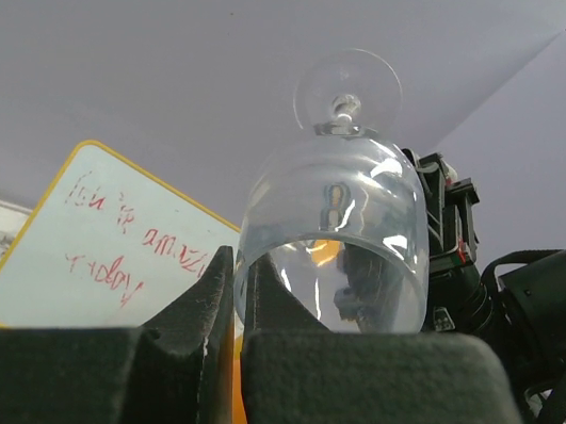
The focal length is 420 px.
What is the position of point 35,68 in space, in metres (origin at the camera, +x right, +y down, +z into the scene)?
(-0.357, -0.207, 0.578)

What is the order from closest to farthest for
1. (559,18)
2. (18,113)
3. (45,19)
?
(45,19), (18,113), (559,18)

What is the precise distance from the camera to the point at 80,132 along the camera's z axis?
673 mm

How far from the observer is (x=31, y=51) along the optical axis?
1.839 ft

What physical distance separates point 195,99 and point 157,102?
0.212 feet

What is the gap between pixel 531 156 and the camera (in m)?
0.872

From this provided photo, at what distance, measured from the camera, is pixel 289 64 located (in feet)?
2.368

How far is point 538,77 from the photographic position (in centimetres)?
90.9

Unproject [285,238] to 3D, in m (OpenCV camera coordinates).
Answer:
(0.001, 0.008, 0.131)

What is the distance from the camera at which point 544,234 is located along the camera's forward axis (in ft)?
2.678

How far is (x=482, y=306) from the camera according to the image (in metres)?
0.276

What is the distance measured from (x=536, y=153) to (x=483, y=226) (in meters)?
0.180

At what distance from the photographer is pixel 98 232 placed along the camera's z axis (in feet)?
1.937

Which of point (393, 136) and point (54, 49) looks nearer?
point (54, 49)

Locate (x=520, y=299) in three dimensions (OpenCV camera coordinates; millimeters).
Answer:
(158, 58, 284)

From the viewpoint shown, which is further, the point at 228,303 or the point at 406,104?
the point at 406,104

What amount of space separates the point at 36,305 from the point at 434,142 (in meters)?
0.892

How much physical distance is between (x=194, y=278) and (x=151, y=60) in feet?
1.147

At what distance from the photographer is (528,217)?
33.23 inches

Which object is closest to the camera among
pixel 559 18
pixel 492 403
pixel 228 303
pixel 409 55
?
pixel 492 403

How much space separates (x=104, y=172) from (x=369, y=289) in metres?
0.528

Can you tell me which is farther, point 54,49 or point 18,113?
point 18,113

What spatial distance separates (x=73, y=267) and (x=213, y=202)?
372 mm
